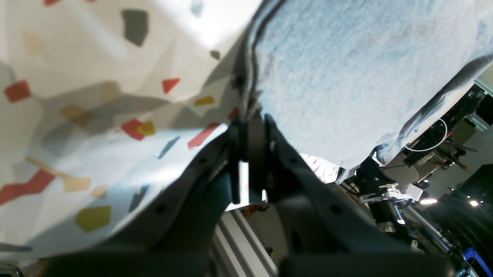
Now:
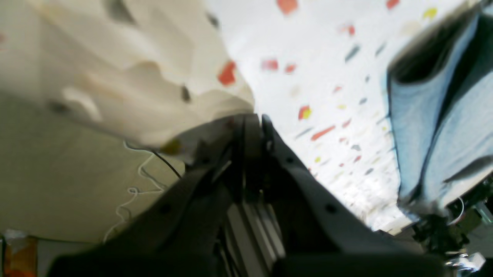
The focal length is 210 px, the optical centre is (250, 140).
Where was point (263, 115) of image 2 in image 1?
moved
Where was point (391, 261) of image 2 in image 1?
on the gripper
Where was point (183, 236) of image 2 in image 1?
on the gripper
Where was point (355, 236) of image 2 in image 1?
on the gripper
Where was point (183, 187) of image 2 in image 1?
on the gripper
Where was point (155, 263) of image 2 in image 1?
on the gripper
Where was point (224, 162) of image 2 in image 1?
on the gripper
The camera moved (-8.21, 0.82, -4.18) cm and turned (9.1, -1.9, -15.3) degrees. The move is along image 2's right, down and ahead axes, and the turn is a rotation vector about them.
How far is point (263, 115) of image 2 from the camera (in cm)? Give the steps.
In image 1: it moved, so can't triangulate
Depth ≈ 11.4 cm
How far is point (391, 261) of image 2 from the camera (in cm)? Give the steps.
In image 1: it moves with the camera, so can't triangulate
Depth ≈ 4.1 cm
